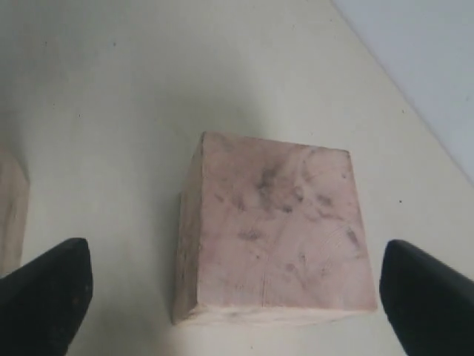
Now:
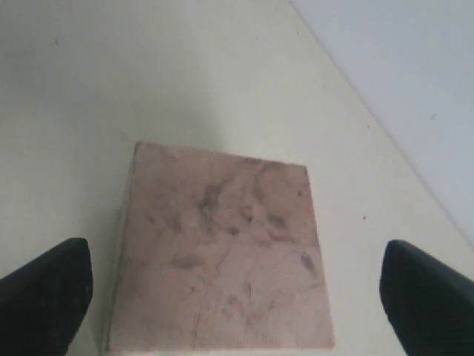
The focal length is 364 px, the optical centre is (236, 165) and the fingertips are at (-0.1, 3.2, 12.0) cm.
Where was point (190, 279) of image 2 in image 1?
[255, 249]
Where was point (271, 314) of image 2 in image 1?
[323, 280]
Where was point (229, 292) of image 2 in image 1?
[287, 261]
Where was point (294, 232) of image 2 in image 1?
[340, 210]
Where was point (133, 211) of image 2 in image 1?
[206, 191]
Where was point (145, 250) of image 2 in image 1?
[218, 224]
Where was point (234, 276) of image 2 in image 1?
[290, 247]
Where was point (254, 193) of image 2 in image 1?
[303, 176]
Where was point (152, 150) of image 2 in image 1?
[215, 138]
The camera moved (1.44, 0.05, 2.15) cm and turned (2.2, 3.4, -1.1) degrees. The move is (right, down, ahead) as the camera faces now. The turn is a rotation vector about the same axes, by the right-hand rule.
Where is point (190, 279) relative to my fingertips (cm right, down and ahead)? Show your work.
Same point in image 1: (255, 249)
Lens distortion: small
Corrected for the turn = (255, 249) rotated by (-2.2, -3.4, 1.1) degrees = (232, 264)
Shift in x = 232 - 190 = 42 px
Pixels from centre = 232 - 236 = -4 px
Depth = (focal length × move right - pixels from centre × move ahead) / shift = (364 × 1.44 - (-4) × 2.15) / 42 = (524.16 - (-8.6)) / 42 = 532.76 / 42 = 12.7 cm
Right of the camera = (x - centre x) × depth / focal length = (190 - 236) × 12.7 / 364 = -1.6 cm
Down from the camera = (y - centre y) × depth / focal length = (279 - 165) × 12.7 / 364 = 4.0 cm
Offset = (right, down, depth) - fingertips = (-1.6, 4.0, 12.7) - (-0.1, 3.2, 12.0) = (-1.5, 0.8, 0.7) cm
Would the fingertips close on that exact spot? yes
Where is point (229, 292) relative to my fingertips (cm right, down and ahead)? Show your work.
Same point in image 1: (287, 261)
Lens distortion: small
Corrected for the turn = (287, 261) rotated by (-2.2, -3.4, 1.1) degrees = (264, 276)
Shift in x = 264 - 229 = 35 px
Pixels from centre = 264 - 236 = 28 px
Depth = (focal length × move right - pixels from centre × move ahead) / shift = (364 × 1.44 - 28 × 2.15) / 35 = (524.16 - 60.2) / 35 = 463.96 / 35 = 13.3 cm
Right of the camera = (x - centre x) × depth / focal length = (229 - 236) × 13.3 / 364 = -0.3 cm
Down from the camera = (y - centre y) × depth / focal length = (292 - 165) × 13.3 / 364 = 4.6 cm
Offset = (right, down, depth) - fingertips = (-0.3, 4.6, 13.3) - (-0.1, 3.2, 12.0) = (-0.2, 1.4, 1.3) cm
Would the fingertips close on that exact spot? maybe
